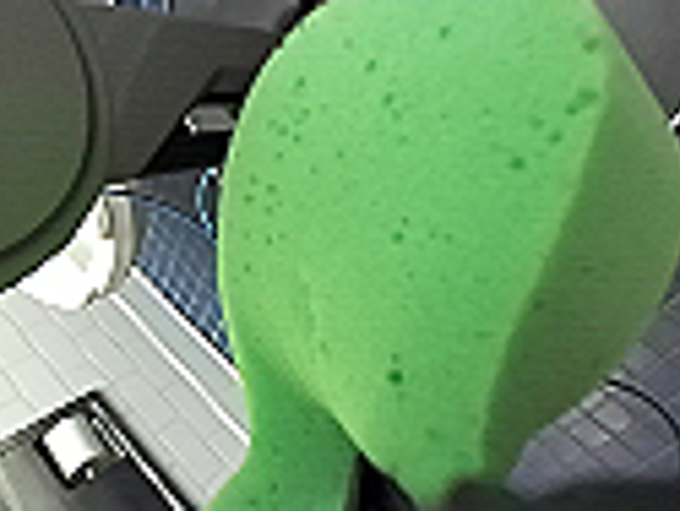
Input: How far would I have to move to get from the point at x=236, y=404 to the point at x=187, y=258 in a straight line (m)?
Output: Approximately 0.390 m.
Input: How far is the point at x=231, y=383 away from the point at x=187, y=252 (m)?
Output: Approximately 0.351 m.
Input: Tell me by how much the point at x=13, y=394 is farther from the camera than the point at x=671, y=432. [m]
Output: Approximately 0.308 m.
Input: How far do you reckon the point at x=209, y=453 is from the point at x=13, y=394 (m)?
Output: Approximately 0.448 m.
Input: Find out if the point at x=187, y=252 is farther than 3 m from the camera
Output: No.
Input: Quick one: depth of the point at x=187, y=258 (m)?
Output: Approximately 1.199 m.
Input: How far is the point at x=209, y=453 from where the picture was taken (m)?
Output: Approximately 1.061 m.
